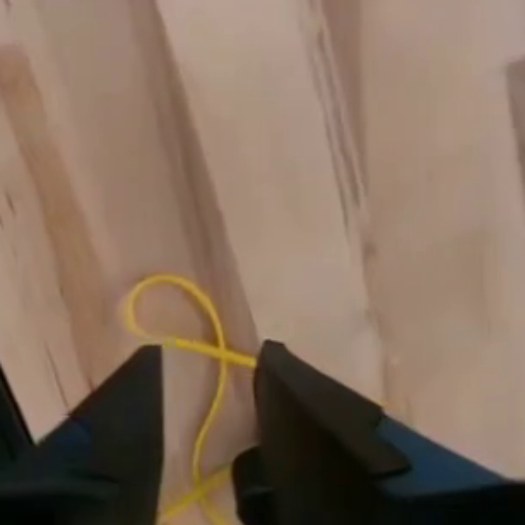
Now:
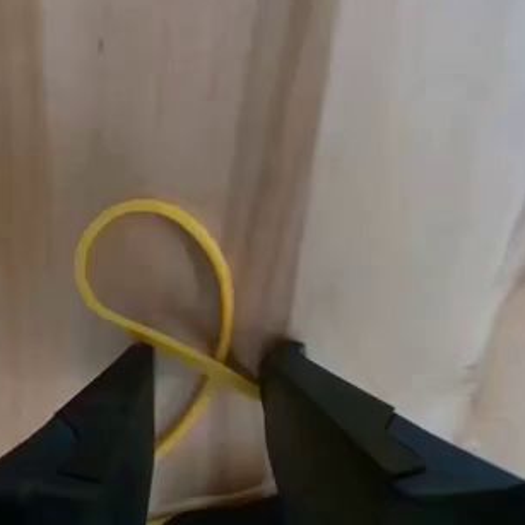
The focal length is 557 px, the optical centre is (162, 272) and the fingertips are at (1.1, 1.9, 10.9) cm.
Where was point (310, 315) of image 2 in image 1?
[260, 307]
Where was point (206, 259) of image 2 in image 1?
[195, 296]
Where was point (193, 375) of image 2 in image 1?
[211, 360]
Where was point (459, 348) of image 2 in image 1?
[353, 302]
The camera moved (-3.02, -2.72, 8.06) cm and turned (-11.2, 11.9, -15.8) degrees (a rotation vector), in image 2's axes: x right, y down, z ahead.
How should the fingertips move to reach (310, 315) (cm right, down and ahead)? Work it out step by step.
Match in image 1: (260, 307)
Lens distortion: small
With the camera's turn undone = (260, 307) rotated by (11.2, -11.9, 15.8) degrees = (146, 208)
Shift in x = 146 − 310 = -164 px
Pixels from centre = 146 − 162 = -16 px
Depth = (focal length × move right − pixels from centre × move ahead) ÷ shift = (557 × (-3.02) − (-16) × 8.06) ÷ (-164) = (-1682.14 − (-128.96)) ÷ (-164) = -1553.18 ÷ (-164) = 9.5 cm
Right of the camera = (x − centre x) × depth ÷ focal length = (310 − 162) × 9.5 ÷ 557 = 2.5 cm
Down from the camera = (y − centre y) × depth ÷ focal length = (315 − 272) × 9.5 ÷ 557 = 0.7 cm
From the fingertips = (right, down, depth) − fingertips = (2.5, 0.7, 9.5) − (1.1, 1.9, 10.9) = (1.4, -1.2, -1.4) cm
Would closing now pinch that exact spot? maybe
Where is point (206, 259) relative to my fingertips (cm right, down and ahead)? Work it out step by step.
Match in image 1: (195, 296)
Lens distortion: small
With the camera's turn undone = (195, 296) rotated by (11.2, -11.9, 15.8) degrees = (87, 179)
Shift in x = 87 − 206 = -119 px
Pixels from centre = 87 − 162 = -75 px
Depth = (focal length × move right − pixels from centre × move ahead) ÷ shift = (557 × (-3.02) − (-75) × 8.06) ÷ (-119) = (-1682.14 − (-604.5)) ÷ (-119) = -1077.64 ÷ (-119) = 9.1 cm
Right of the camera = (x − centre x) × depth ÷ focal length = (206 − 162) × 9.1 ÷ 557 = 0.7 cm
Down from the camera = (y − centre y) × depth ÷ focal length = (259 − 272) × 9.1 ÷ 557 = -0.2 cm
From the fingertips = (right, down, depth) − fingertips = (0.7, -0.2, 9.1) − (1.1, 1.9, 10.9) = (-0.4, -2.1, -1.8) cm
Would closing now pinch that exact spot? no
